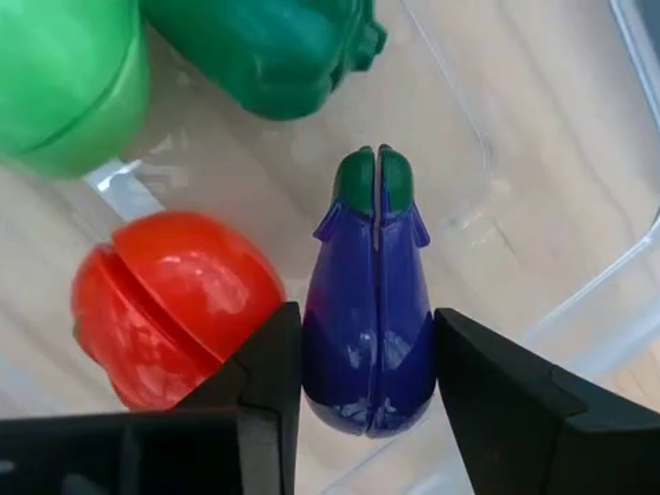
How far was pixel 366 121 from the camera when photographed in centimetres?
15.2

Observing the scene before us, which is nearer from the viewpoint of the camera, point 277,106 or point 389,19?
point 277,106

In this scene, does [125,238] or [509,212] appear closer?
[125,238]

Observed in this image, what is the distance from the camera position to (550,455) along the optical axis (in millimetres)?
62

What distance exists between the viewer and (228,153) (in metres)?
0.14

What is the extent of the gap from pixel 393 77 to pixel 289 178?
0.05 meters

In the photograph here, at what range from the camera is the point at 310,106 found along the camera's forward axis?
0.12 metres

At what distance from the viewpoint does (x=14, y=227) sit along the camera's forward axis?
0.14 m

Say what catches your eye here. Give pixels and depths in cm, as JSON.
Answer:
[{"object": "red tomato", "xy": [171, 323], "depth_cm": 9.9}, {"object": "dark green pepper", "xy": [281, 48], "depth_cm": 10.2}, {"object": "purple toy eggplant", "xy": [370, 294], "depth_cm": 9.6}]

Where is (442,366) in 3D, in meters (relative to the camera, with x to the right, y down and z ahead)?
(0.025, 0.026, 0.098)

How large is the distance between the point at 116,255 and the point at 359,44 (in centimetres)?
7.7

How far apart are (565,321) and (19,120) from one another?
20.0 cm

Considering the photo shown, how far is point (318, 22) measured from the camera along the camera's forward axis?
0.10m

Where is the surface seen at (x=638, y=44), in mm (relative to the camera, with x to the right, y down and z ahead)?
(112, -74, 163)

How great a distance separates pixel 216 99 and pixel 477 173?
95 mm

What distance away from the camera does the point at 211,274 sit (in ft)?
0.33

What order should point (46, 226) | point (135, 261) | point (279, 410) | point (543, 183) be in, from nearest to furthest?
point (279, 410), point (135, 261), point (46, 226), point (543, 183)

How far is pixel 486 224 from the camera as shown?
170 mm
